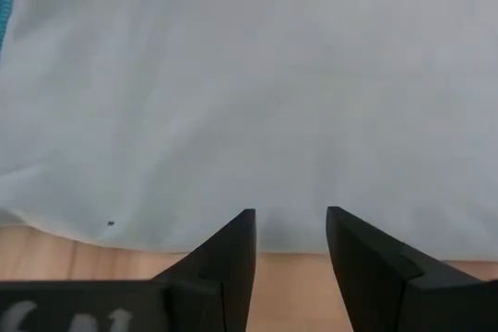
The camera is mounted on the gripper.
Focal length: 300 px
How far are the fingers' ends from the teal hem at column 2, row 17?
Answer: 220 mm
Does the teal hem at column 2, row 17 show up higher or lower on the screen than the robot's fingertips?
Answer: higher
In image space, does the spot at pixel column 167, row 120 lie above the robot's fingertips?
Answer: yes
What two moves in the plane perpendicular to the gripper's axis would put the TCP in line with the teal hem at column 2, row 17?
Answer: 173 mm left, 81 mm up
